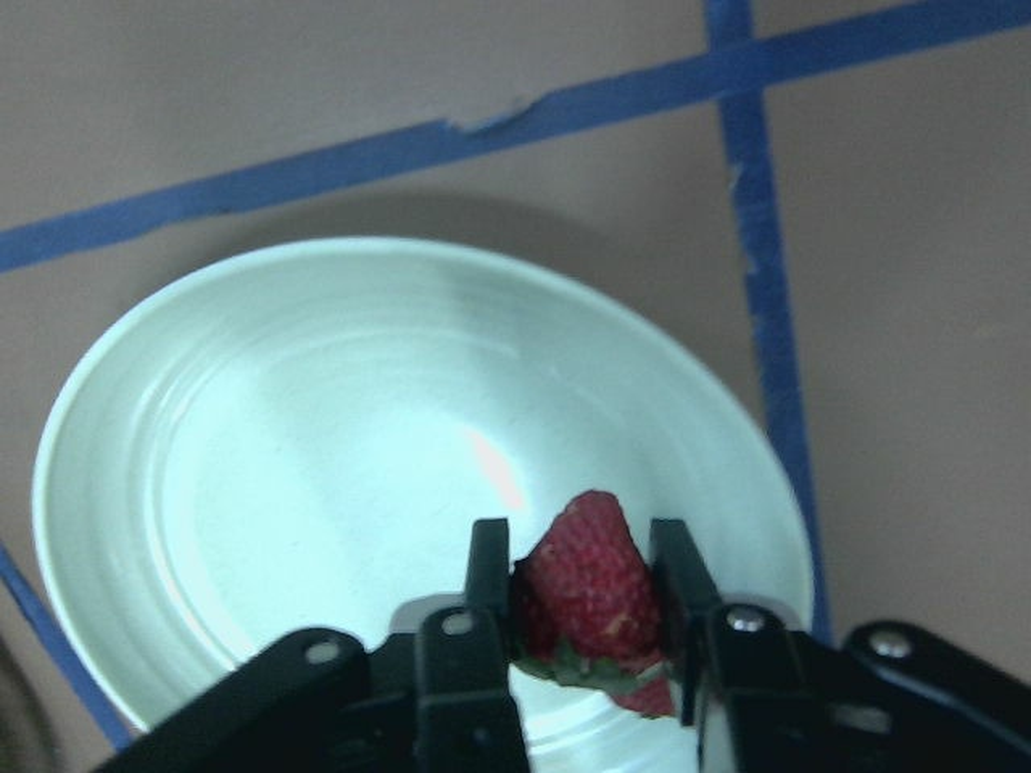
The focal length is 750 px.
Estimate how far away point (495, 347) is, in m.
0.177
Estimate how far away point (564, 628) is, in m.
0.142
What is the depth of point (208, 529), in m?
0.211
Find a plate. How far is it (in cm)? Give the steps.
Pixel: (277, 450)
Opposite edges: (35, 514), (738, 404)
Apparent size = sqrt((738 - 35)**2 + (514 - 404)**2) = 712 px
True size ~ 17.5 cm
Distance = focal length * true size / apparent size = 750 * 17.5 / 712 = 18.4 cm
